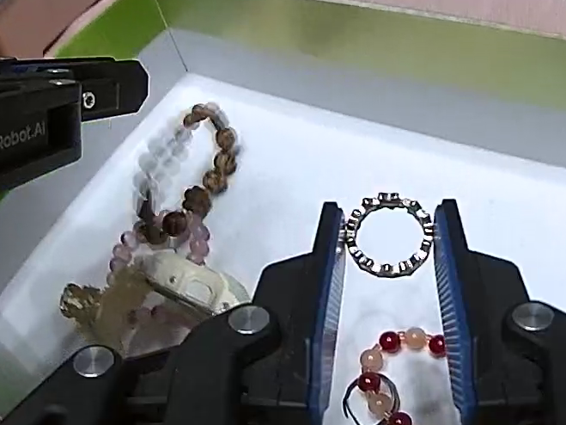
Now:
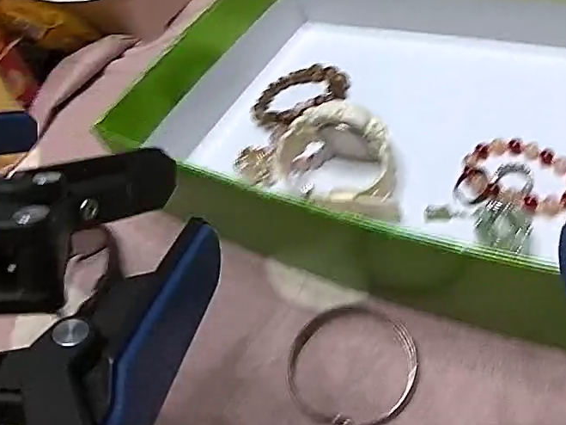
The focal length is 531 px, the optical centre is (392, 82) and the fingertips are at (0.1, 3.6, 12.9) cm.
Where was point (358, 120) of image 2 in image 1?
[201, 297]
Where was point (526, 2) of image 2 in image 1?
[485, 93]
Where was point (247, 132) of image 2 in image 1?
[85, 245]
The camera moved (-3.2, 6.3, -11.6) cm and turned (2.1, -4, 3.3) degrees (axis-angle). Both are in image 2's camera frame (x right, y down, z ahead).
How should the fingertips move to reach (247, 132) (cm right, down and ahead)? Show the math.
In image 1: (85, 245)
Lens distortion: too large to triangulate
Depth by eye ≈ 35.2 cm
Right of the camera ≈ -9.9 cm
Down from the camera ≈ 3.4 cm
From the fingertips = (right, down, depth) - fingertips = (-9.9, 3.4, 35.2) - (0.1, 3.6, 12.9) = (-10.0, -0.2, 22.3) cm
Would closing now pinch that exact spot? no
